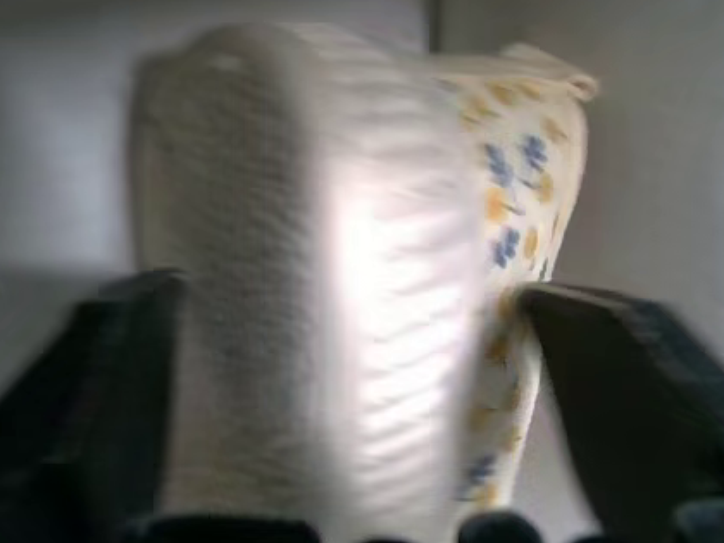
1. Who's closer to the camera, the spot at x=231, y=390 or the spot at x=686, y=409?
the spot at x=686, y=409
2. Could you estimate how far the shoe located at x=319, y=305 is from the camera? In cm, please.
Its depth is about 8.7 centimeters.
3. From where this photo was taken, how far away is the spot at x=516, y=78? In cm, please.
The spot at x=516, y=78 sits about 13.3 centimeters away.
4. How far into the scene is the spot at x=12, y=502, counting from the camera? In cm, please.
About 6.0 centimeters.
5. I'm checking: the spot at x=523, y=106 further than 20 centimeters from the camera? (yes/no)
no
